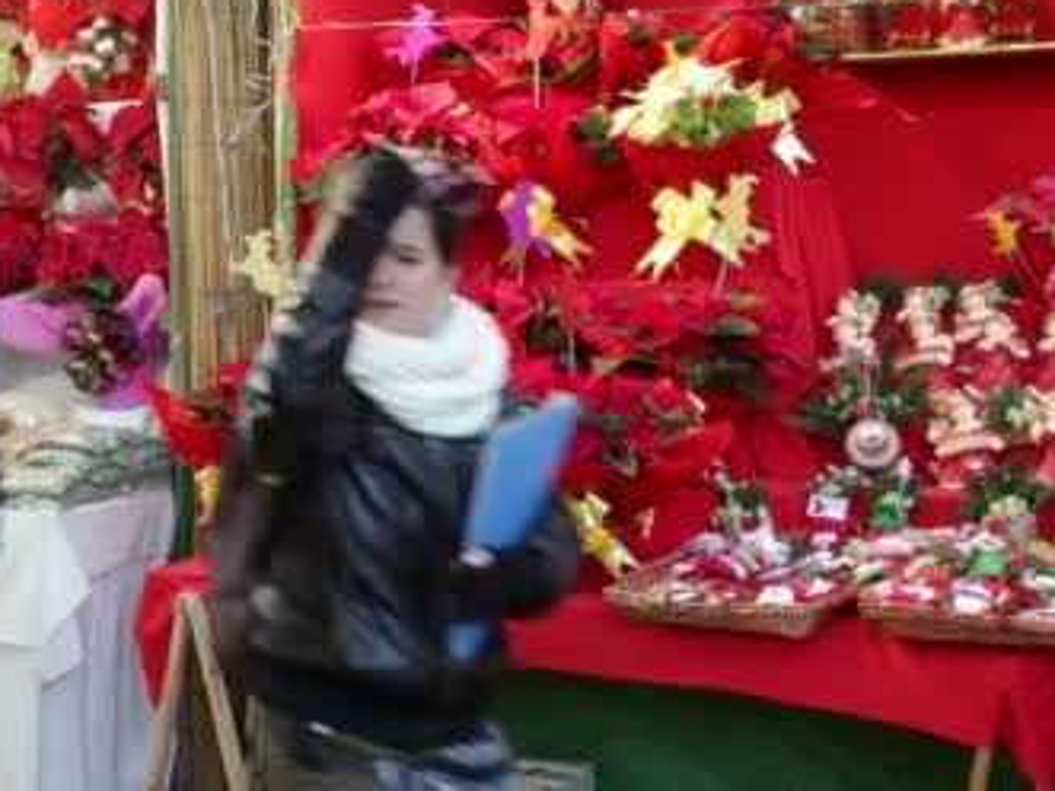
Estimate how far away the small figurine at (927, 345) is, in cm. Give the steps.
Opposite edges: (901, 349), (956, 349)
Real span ≈ 12.9 cm
Span in the image = 956 - 901 = 55 px
Focal length ≈ 1970 px
Depth = focal length × real span / span in the image = 1970 × 12.9 / 55 = 462.1 cm
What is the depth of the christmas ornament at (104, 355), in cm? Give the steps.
Opposite edges: (102, 303), (101, 397)
Real span ≈ 23.1 cm
Span in the image = √((102 - 101)² + (397 - 303)²) = 94 px
Depth = focal length × real span / span in the image = 1970 × 23.1 / 94 = 484.1 cm
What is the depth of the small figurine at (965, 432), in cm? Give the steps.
Opposite edges: (956, 387), (956, 491)
Real span ≈ 23.9 cm
Span in the image = 491 - 387 = 104 px
Depth = focal length × real span / span in the image = 1970 × 23.9 / 104 = 452.7 cm
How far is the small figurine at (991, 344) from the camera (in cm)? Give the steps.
Opposite edges: (968, 283), (1004, 385)
Real span ≈ 25.8 cm
Span in the image = √((1004 - 968)² + (385 - 283)²) = 108 px
Depth = focal length × real span / span in the image = 1970 × 25.8 / 108 = 470.6 cm
